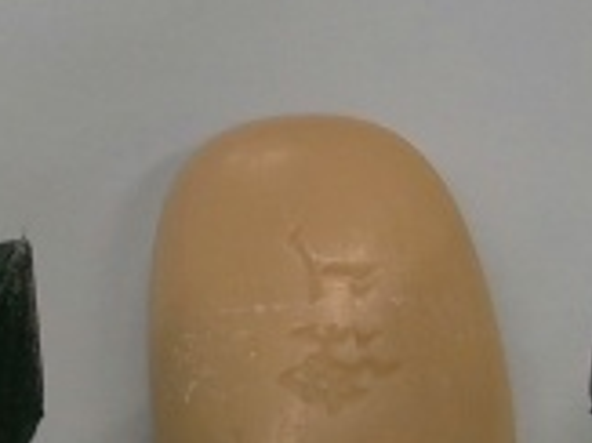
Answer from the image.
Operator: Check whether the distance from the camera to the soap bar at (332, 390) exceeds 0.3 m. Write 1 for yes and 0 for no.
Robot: 0
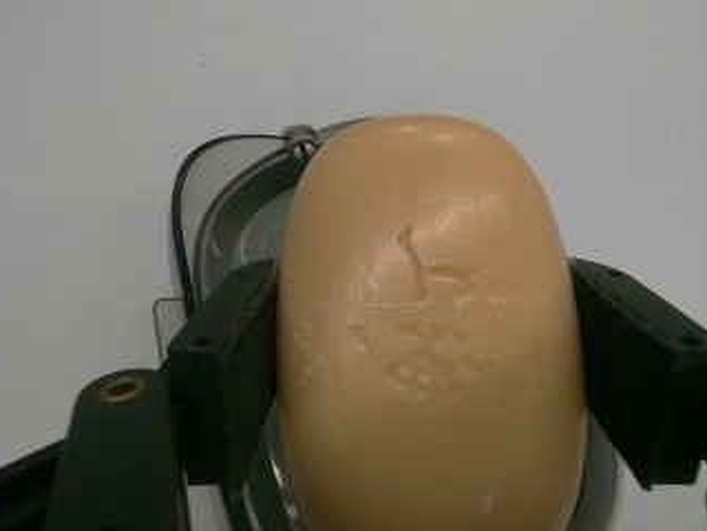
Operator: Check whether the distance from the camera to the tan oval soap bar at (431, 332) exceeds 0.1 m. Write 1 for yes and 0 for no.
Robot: 0
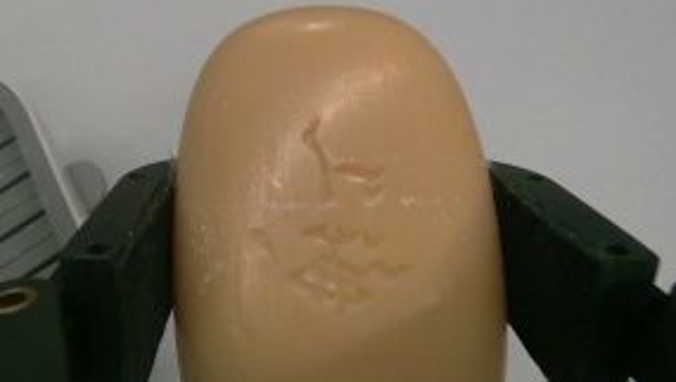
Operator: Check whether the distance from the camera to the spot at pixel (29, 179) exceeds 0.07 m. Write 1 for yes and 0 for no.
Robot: 1
